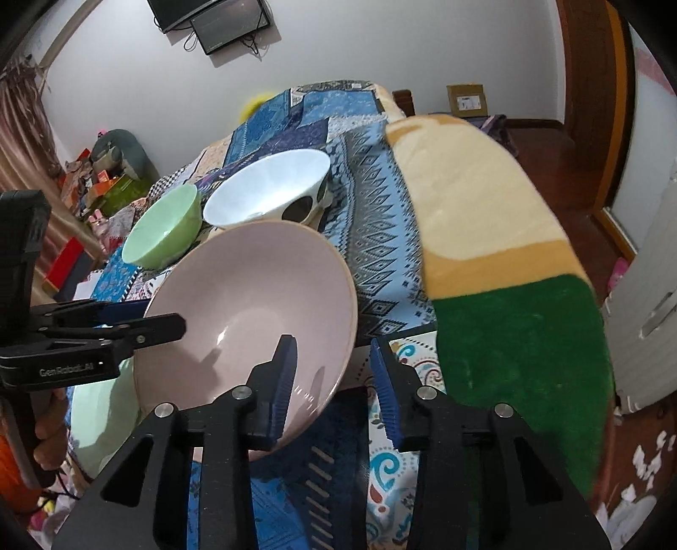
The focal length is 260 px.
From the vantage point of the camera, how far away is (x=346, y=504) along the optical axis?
0.312 ft

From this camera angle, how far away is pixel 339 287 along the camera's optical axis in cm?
13.9

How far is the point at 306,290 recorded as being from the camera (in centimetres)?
16.4

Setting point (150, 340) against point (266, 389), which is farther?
point (150, 340)

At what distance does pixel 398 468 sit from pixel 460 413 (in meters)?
0.06

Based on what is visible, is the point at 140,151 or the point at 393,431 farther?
the point at 140,151

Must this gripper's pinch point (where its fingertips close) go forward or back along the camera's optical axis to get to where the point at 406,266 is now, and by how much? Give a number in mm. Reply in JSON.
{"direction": "forward", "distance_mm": 25}

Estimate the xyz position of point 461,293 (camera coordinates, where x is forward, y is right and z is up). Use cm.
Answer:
(14.4, 7.8, -0.7)

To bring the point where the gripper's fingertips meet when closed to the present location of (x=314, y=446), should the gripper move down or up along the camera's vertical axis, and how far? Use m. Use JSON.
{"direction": "down", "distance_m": 0.053}

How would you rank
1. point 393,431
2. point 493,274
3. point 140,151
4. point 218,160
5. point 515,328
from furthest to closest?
point 140,151, point 218,160, point 493,274, point 515,328, point 393,431

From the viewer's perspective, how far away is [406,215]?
0.20 metres

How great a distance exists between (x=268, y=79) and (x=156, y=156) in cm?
94.7

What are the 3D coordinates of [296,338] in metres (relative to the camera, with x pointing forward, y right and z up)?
(0.160, -0.022, -0.035)

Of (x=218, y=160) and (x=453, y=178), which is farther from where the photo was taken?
(x=218, y=160)

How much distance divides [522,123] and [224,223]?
7.043ft

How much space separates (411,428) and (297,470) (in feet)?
0.29

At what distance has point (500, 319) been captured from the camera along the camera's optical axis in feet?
0.41

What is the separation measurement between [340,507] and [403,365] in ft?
0.28

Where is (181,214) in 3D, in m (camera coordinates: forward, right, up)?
(0.344, -0.228, 0.103)

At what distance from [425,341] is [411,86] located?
1633 mm

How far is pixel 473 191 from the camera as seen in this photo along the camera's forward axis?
0.18m

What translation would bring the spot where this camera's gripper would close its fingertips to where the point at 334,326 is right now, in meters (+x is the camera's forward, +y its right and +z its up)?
(0.005, 0.001, 0.013)

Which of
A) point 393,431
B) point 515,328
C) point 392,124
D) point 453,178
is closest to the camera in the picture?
point 393,431

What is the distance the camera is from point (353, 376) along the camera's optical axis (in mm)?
142

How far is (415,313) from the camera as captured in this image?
14.2cm

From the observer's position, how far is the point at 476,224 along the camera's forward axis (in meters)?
0.17

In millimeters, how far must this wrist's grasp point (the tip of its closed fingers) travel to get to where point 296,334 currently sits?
39
